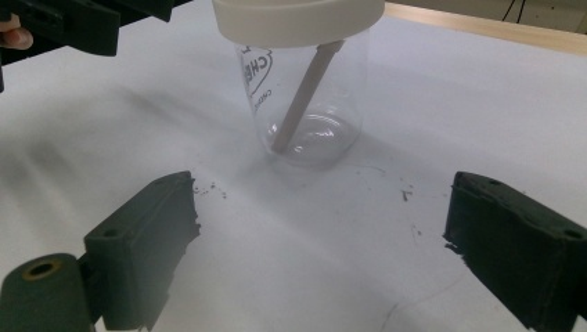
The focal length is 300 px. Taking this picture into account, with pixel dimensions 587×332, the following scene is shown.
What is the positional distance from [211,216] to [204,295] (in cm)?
4.6

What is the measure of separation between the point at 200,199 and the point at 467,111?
197 millimetres

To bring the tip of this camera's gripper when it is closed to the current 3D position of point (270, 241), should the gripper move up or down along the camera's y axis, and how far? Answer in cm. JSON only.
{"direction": "down", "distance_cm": 3.4}

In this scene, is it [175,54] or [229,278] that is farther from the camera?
[175,54]

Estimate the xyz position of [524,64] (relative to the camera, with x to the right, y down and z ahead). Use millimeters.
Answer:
(197, -86, 254)

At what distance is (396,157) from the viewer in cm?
19.4

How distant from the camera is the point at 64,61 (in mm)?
368

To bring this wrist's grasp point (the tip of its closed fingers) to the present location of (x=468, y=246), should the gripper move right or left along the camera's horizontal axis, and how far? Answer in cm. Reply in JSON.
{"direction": "right", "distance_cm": 4.1}

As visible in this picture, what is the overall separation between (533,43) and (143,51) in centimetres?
44.1

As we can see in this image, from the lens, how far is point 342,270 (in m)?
0.14

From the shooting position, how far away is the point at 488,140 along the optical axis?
0.20m

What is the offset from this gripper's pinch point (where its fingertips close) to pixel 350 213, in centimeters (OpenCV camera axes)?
(2.3, 2.0, 5.5)

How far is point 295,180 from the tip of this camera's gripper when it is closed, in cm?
7.7

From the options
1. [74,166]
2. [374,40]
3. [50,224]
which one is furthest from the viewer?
[374,40]

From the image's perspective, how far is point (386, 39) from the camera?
1.035ft

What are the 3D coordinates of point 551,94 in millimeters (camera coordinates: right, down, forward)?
(192, -53, 222)

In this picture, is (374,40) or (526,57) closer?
(526,57)

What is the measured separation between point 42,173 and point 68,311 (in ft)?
0.74

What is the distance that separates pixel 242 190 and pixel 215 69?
0.17m

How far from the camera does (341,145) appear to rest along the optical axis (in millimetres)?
197

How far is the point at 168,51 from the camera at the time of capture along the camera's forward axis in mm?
357

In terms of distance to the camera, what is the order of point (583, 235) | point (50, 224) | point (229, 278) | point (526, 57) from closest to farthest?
point (583, 235) < point (229, 278) < point (50, 224) < point (526, 57)

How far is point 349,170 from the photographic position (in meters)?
0.19

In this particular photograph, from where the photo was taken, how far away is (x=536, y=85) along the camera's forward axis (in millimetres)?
232

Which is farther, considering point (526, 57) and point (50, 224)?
point (526, 57)

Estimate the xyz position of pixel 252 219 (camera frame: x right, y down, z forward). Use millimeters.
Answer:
(-23, 31, 171)

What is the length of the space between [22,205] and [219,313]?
163 millimetres
